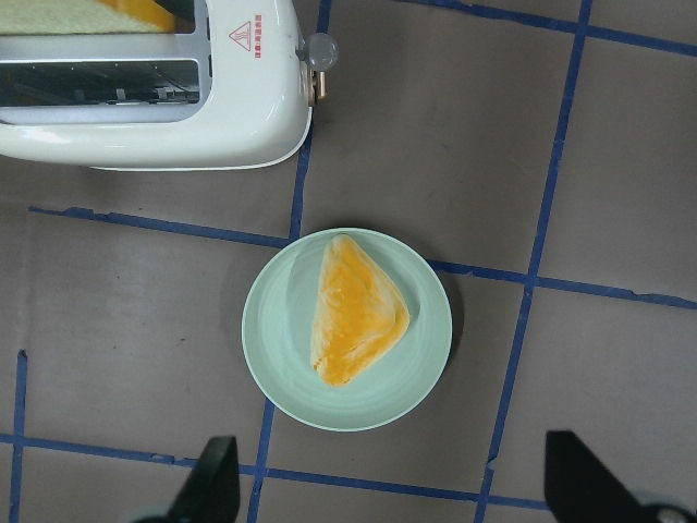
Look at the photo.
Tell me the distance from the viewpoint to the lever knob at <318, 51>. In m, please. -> around 0.330 metres
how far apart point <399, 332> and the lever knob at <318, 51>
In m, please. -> around 0.256 metres
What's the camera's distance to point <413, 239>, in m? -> around 0.492 metres
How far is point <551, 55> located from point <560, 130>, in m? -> around 0.070 metres
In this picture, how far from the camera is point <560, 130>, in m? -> around 0.482 metres
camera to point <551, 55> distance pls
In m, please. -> around 0.472 metres
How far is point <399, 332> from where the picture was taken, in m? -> around 0.469 metres
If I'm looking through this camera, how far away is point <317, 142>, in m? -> around 0.475 metres
